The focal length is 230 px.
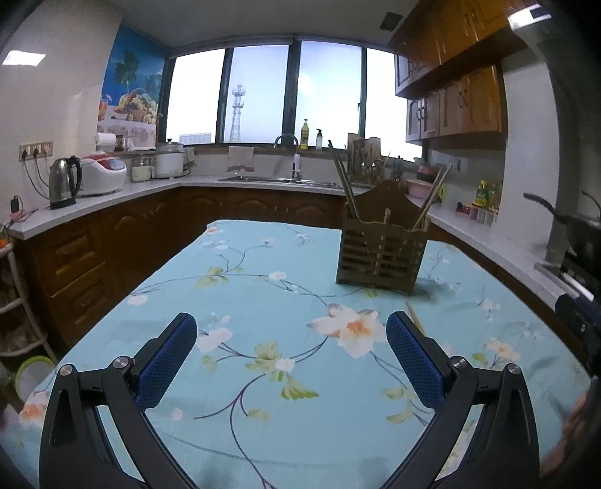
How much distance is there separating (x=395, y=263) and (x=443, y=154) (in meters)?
1.830

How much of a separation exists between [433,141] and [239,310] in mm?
1851

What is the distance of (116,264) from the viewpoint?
2.935 feet

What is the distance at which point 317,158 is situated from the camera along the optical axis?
1803 mm

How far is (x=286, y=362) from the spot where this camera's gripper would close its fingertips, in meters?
0.128

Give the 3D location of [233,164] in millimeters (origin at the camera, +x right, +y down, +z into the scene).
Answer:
(-477, -702, 1863)

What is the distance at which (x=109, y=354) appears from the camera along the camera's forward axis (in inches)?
7.13

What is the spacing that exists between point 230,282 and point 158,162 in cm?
168.8

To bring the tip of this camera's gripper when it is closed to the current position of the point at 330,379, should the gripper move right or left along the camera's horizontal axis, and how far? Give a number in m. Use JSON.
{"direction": "right", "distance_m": 0.042}

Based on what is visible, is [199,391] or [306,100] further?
[306,100]

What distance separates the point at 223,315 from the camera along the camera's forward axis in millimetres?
289

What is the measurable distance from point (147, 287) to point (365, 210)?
0.398 meters

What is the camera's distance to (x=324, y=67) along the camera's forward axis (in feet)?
5.536

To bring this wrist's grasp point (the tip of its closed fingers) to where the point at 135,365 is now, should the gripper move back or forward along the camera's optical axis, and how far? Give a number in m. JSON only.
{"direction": "back", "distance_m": 0.070}

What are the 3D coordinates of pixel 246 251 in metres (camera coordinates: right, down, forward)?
(-0.093, 0.009, 0.498)

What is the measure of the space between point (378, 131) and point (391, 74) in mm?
662

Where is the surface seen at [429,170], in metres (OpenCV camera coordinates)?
(1.114, -0.611, 1.530)

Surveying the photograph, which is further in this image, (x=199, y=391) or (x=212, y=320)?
(x=212, y=320)

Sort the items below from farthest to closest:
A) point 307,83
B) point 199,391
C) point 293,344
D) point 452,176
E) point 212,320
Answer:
point 307,83 > point 452,176 > point 212,320 > point 293,344 > point 199,391

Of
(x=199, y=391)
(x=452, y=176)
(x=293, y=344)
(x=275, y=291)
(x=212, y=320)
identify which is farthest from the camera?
(x=452, y=176)

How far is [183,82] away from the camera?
1777 millimetres

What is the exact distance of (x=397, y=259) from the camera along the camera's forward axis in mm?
357

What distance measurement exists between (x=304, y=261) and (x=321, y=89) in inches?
78.31

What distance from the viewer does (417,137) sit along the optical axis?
4.887 ft

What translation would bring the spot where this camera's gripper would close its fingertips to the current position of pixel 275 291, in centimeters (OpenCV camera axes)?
(-2.1, 3.5, 22.7)

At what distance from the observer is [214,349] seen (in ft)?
0.751
